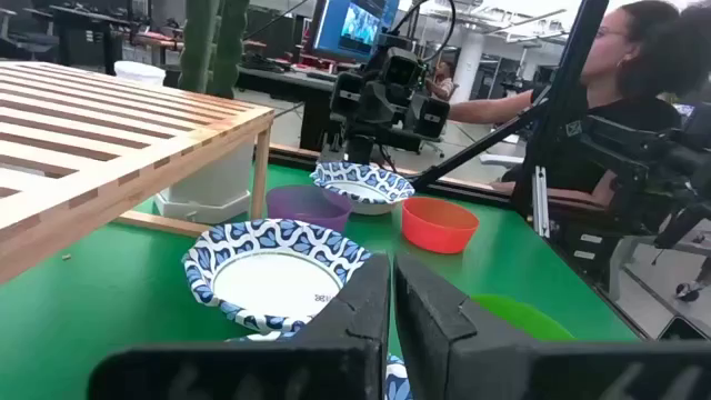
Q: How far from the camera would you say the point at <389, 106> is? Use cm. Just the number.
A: 54
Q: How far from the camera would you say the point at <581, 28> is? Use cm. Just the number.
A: 66
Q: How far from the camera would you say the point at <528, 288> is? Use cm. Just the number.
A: 49
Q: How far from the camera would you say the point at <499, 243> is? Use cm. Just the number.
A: 61
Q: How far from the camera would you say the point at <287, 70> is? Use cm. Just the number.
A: 131
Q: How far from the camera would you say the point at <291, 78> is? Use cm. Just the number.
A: 117
